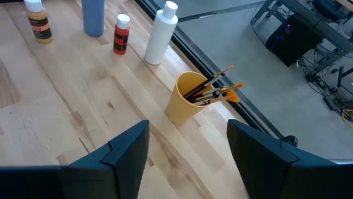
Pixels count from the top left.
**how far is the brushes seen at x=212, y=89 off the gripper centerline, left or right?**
6.0 centimetres to the right

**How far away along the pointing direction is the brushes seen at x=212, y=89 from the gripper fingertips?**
Approx. 23.0 centimetres

